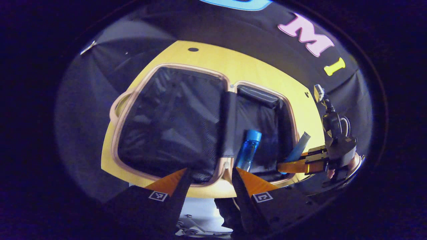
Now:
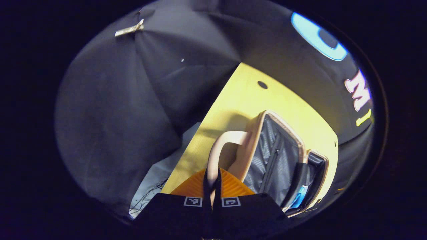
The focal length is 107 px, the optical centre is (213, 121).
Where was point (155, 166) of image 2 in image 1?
hidden
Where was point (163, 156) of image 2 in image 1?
hidden
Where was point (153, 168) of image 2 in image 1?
hidden
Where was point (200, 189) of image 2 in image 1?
on the gripper
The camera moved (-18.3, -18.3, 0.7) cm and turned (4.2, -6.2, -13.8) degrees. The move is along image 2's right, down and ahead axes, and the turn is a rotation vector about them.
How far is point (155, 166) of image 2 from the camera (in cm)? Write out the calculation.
In image 1: hidden, so can't triangulate
Depth ≈ 75.6 cm
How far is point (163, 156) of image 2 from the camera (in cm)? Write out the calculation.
In image 1: hidden, so can't triangulate
Depth ≈ 71.4 cm
